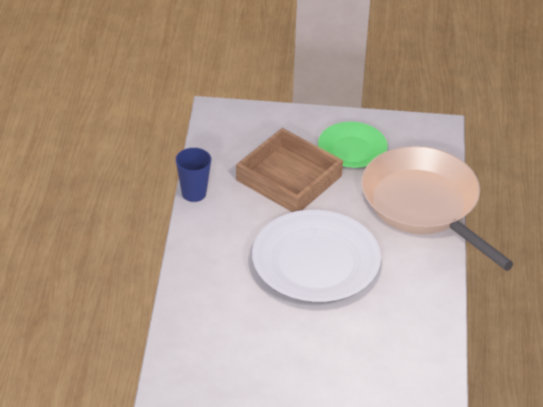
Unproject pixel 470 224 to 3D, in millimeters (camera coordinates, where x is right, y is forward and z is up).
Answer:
(562, 4206, -59)

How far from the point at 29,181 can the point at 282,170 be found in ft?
4.56

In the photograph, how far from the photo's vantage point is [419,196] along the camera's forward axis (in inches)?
120.13

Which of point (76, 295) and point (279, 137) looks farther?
point (76, 295)

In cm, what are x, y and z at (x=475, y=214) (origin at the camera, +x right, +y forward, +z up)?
(58.1, 423.7, -3.0)

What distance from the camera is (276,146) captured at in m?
3.14

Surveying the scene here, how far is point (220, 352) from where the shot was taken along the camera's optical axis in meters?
2.74

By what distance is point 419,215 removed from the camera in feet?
9.87

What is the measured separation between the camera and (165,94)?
459.2 centimetres

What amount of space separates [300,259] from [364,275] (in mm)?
134

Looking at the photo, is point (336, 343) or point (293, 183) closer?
point (336, 343)

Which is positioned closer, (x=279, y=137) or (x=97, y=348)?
(x=279, y=137)

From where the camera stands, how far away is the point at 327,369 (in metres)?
2.72

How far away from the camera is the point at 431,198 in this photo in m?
3.05

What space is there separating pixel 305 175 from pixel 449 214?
1.019ft

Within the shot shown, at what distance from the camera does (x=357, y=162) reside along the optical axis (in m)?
3.12

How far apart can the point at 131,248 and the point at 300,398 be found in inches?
59.90
